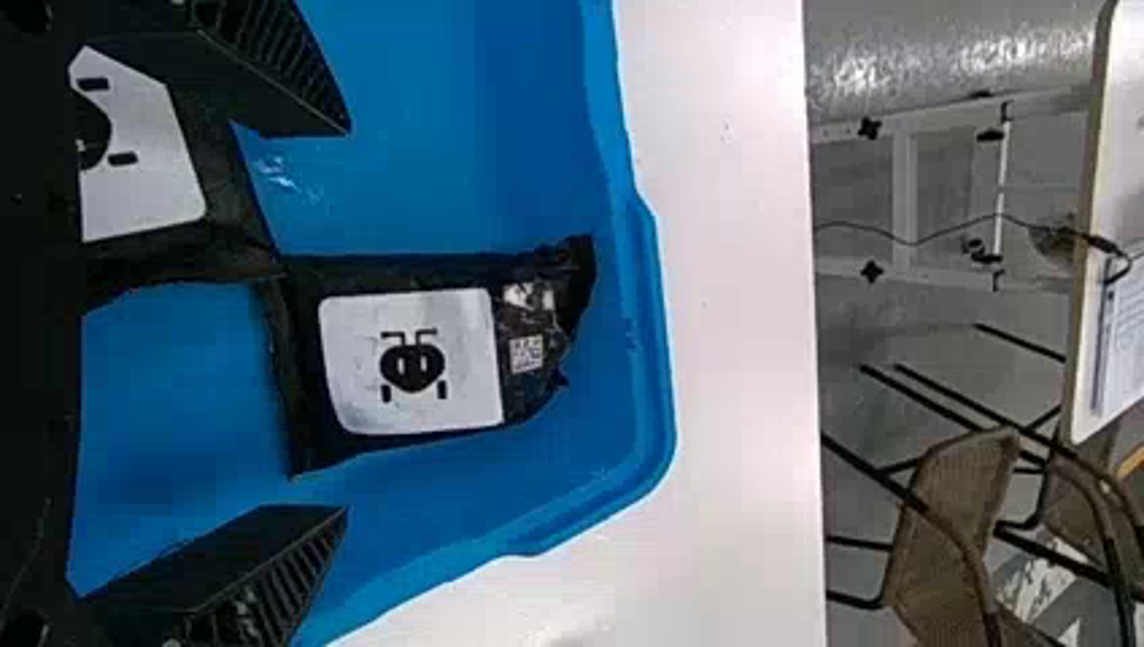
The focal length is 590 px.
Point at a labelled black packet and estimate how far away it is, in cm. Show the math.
Pixel: (422, 341)
Endpoints: (274, 369), (577, 315)
Size in the image = √((577 − 274)² + (369 − 315)²) = 308 px
Actual size ≈ 12.2 cm
Distance = focal length × actual size / size in the image = 590 × 12.2 / 308 = 23.4 cm
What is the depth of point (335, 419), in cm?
22.5
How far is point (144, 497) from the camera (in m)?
0.215
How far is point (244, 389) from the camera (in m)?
0.228
